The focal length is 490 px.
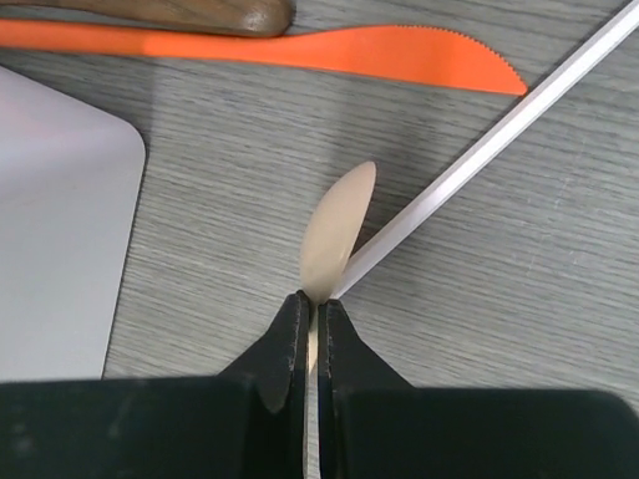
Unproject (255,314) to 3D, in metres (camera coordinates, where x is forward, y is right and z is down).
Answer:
(0.172, -0.022, 0.026)

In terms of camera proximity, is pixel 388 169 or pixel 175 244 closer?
pixel 388 169

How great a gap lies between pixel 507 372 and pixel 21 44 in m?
0.187

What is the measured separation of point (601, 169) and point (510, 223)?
0.089ft

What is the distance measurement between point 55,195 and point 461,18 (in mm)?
114

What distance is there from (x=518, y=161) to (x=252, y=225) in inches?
3.28

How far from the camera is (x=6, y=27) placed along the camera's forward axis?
15.3 centimetres

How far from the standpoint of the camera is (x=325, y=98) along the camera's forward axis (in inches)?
5.55

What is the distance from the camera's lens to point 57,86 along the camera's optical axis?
0.161 m

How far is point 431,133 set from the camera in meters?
0.137

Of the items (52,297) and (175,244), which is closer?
(52,297)

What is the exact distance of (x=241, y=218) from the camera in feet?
0.527

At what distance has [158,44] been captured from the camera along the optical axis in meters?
0.144

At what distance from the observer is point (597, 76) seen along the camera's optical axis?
0.123 meters

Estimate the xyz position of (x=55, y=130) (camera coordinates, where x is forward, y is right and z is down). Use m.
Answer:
(0.130, -0.070, -0.029)

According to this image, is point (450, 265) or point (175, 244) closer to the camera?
point (450, 265)

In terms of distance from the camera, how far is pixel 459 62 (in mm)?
129

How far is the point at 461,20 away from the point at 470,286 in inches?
2.98

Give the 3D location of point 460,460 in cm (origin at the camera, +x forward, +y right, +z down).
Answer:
(3.1, 0.9, 1.4)

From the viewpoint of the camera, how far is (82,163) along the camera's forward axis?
0.432 ft

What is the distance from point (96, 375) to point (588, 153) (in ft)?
0.627
